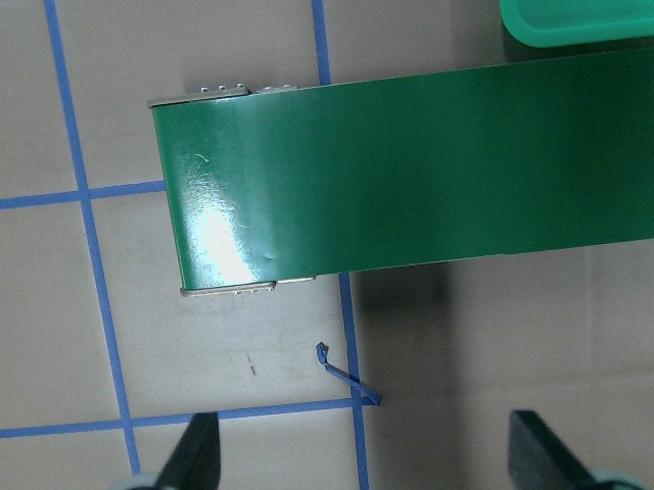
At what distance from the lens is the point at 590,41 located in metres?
0.40

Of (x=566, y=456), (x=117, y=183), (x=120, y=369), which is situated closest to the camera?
(x=566, y=456)

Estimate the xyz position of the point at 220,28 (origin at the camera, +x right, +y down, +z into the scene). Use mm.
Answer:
(-101, -196, 427)

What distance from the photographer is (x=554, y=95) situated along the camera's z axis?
365 millimetres

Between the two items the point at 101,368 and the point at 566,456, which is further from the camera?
the point at 101,368

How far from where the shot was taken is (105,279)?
46.6 cm

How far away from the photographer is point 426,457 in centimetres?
49.5

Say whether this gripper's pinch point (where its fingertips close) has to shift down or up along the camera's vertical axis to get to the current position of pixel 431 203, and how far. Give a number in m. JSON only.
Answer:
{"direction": "up", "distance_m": 0.091}

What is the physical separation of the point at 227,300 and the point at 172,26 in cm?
26.0

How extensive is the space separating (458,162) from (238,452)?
0.37 m

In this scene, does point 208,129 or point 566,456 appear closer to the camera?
point 566,456

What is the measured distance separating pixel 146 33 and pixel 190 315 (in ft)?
0.88

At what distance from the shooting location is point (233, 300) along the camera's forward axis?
1.538ft

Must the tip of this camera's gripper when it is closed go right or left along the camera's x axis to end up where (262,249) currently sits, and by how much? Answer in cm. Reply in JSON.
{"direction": "left", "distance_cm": 6.8}

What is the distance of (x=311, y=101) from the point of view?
0.37 m

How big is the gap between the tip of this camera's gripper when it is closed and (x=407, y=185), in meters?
0.24

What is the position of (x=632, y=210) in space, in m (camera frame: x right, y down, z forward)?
(0.241, -0.027, 0.378)

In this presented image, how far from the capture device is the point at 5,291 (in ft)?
1.54

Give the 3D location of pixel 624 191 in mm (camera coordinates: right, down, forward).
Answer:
(234, -42, 376)

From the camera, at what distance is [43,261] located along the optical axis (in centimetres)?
46.3

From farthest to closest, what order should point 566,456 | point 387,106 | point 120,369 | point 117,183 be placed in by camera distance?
point 120,369 > point 117,183 > point 387,106 > point 566,456

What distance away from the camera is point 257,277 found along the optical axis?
389 millimetres

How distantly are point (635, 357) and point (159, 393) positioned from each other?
48.4 cm

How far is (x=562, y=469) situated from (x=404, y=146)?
290 millimetres

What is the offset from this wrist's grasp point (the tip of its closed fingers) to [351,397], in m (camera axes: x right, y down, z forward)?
(0.008, 0.099, 0.323)

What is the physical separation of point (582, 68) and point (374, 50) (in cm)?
17.3
